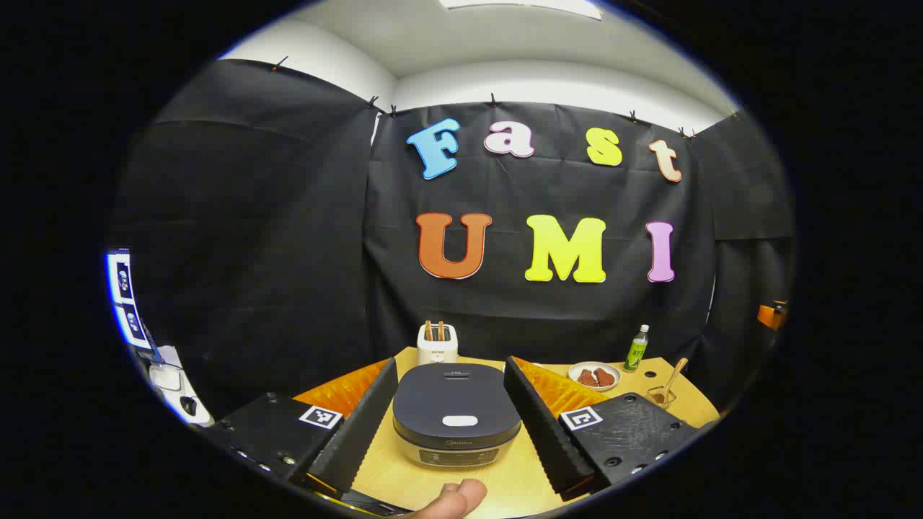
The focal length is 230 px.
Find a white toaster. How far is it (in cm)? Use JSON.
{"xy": [436, 344], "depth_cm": 59.8}
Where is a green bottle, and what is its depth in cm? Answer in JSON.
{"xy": [636, 347], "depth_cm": 56.2}
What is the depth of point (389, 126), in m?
0.916
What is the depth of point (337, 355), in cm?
77.6
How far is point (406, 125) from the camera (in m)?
0.912
